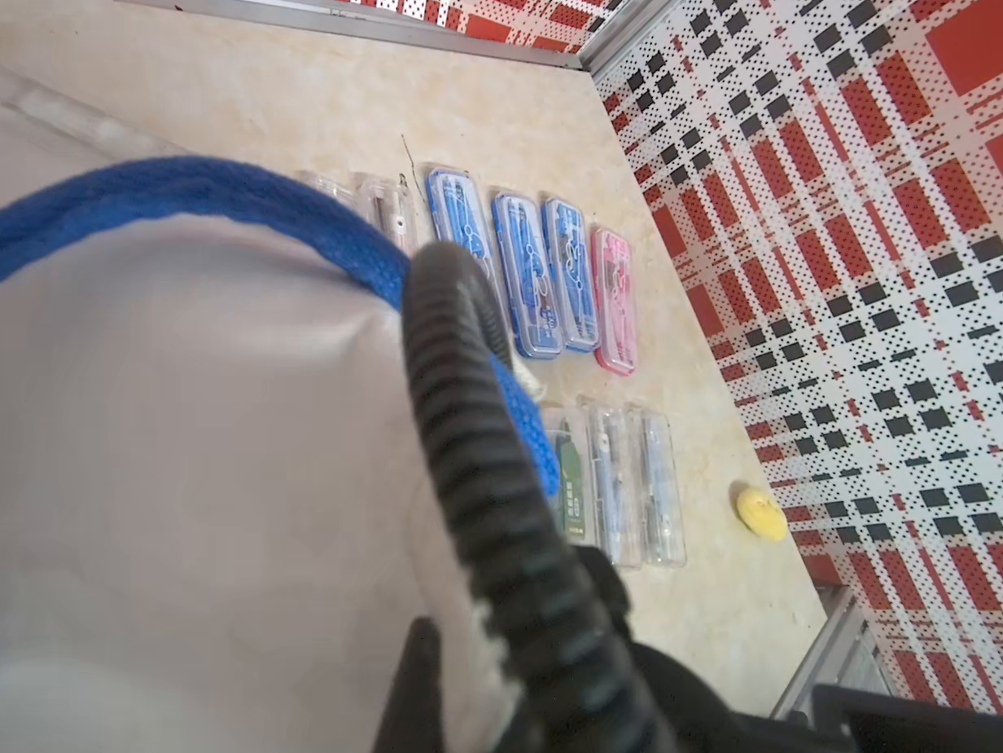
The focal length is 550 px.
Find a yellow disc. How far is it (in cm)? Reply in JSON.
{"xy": [760, 514], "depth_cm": 61.3}
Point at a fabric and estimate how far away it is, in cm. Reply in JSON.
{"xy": [917, 116], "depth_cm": 56.2}
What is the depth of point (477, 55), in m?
0.63
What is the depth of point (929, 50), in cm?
54.5
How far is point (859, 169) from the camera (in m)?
0.61
